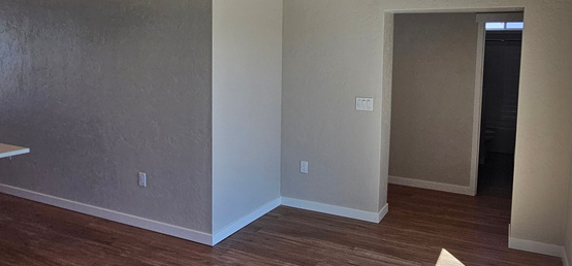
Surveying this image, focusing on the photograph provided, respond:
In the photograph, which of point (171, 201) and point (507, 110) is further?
point (507, 110)

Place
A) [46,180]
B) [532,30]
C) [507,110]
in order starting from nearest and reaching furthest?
[532,30] < [46,180] < [507,110]

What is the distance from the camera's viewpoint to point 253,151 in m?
4.27

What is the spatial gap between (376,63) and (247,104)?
3.94 feet

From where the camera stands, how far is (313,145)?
4.48m

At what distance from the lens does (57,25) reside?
441 centimetres

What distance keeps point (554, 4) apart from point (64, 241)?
425 centimetres

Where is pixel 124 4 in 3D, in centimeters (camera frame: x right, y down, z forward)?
(-136, -110, 398)

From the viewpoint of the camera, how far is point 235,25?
150 inches

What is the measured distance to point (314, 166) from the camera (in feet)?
14.8

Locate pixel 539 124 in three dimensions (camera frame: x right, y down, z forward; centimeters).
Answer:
(198, -7, 344)

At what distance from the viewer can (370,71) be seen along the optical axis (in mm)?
4051

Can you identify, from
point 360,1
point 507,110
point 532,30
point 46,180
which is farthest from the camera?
point 507,110

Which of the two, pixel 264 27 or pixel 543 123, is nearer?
pixel 543 123

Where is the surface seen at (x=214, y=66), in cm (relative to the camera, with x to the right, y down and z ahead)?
(-55, -53, 363)

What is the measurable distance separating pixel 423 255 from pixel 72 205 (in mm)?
3268

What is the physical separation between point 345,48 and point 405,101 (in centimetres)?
160

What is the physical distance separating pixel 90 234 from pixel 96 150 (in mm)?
758

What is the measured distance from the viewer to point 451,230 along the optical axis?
4.06m

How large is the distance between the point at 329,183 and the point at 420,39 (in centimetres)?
206

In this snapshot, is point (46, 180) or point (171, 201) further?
point (46, 180)

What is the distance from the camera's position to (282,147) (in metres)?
4.66

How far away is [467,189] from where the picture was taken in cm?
511
